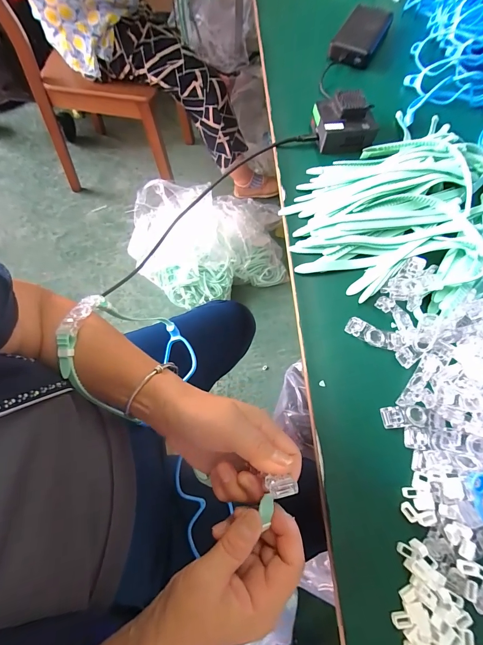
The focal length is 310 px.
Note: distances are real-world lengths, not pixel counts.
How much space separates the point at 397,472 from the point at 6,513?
31.0 centimetres

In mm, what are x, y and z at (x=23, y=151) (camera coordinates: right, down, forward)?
(-1033, -807, 1460)

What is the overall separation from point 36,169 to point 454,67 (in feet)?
5.375

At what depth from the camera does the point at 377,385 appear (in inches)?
12.47

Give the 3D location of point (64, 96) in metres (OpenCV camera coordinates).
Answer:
(-0.586, -0.748, 1.020)

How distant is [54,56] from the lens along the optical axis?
992 mm

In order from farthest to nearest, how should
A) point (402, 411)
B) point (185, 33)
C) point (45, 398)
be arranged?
point (185, 33) → point (402, 411) → point (45, 398)

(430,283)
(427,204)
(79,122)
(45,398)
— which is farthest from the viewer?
(79,122)

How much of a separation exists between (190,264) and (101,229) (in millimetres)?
486

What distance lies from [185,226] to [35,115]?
1192 millimetres

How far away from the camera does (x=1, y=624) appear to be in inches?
6.98

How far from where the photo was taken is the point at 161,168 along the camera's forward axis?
1.192 m

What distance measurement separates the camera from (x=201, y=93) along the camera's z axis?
3.218 ft

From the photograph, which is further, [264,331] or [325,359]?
[264,331]

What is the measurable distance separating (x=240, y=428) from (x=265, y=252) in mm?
1041

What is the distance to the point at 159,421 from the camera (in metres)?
0.260

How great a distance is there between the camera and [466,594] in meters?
0.249

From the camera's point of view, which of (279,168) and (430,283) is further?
(279,168)

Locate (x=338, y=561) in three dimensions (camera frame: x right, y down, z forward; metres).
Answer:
(0.086, 0.210, 0.271)

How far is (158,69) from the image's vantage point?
942 millimetres

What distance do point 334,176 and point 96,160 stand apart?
143.0 cm

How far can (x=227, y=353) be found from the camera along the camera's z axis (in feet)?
1.924

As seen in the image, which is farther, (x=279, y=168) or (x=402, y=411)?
(x=279, y=168)
